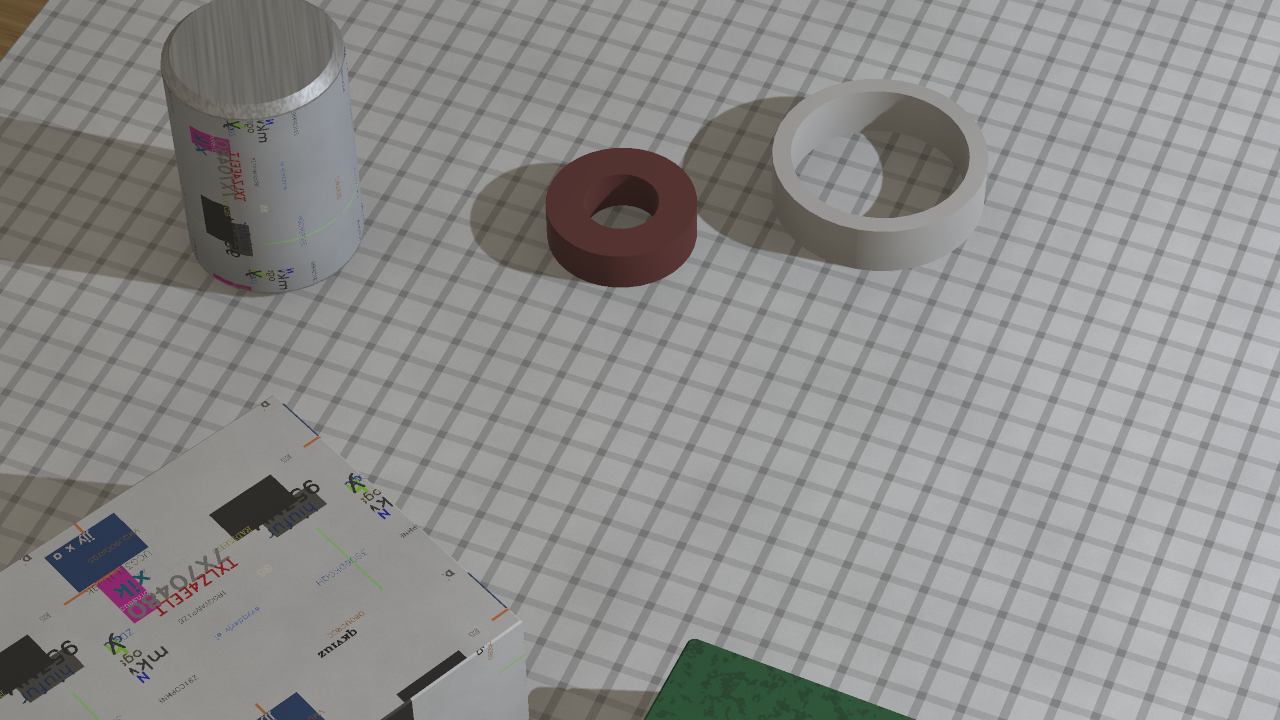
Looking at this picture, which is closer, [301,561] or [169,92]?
[301,561]

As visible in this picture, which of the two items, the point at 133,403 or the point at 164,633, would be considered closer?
the point at 164,633

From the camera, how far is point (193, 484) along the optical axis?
1213mm

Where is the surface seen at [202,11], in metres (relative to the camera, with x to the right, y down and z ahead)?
(-0.177, -0.141, 1.319)

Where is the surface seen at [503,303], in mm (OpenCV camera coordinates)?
(-57, -24, 1360)

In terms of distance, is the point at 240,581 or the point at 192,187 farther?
the point at 192,187

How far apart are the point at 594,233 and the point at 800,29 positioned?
17.2 centimetres

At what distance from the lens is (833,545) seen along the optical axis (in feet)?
4.177

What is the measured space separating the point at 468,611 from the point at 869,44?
15.97 inches

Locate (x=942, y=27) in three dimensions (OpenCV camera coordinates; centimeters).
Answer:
(13.7, -15.0, 146.8)

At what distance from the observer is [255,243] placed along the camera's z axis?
1.337 metres

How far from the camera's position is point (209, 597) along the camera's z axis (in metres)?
1.178

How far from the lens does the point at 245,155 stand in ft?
4.259

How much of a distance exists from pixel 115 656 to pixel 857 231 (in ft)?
1.225

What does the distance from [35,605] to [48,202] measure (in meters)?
0.277

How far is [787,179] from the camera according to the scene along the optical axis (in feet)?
4.501

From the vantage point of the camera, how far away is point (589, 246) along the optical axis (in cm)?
135.5

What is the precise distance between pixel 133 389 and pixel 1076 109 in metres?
0.430

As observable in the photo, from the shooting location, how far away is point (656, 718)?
46.33 inches

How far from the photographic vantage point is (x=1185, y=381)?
4.353 ft

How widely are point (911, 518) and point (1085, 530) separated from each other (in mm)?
68
